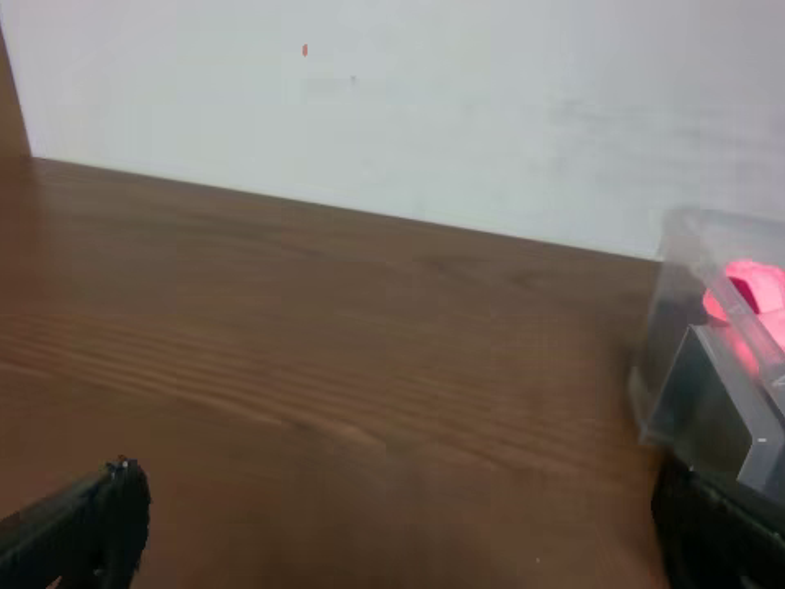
Is the container near <713, 393> at a distance of less than 95 mm from the tips of the gripper fingers?
Answer:
nope
